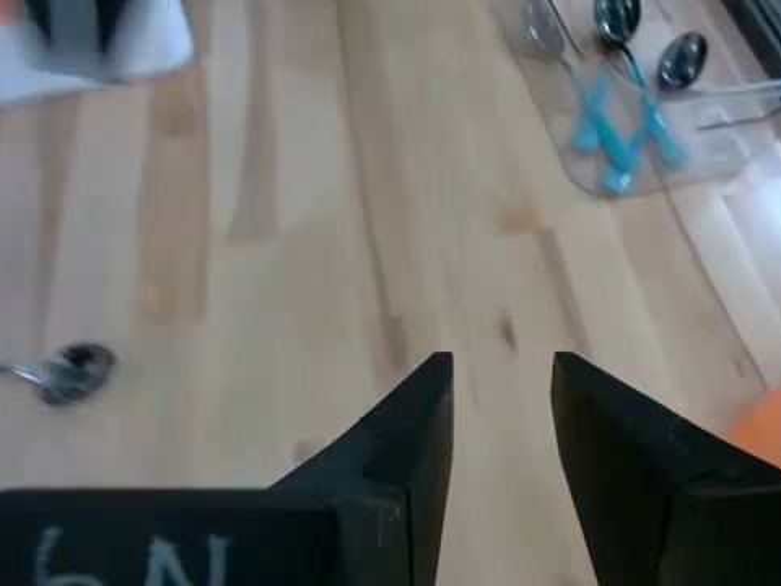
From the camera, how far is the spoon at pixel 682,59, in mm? Estimated at 418 mm.
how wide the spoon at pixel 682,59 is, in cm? Somewhere near 3.5 cm.
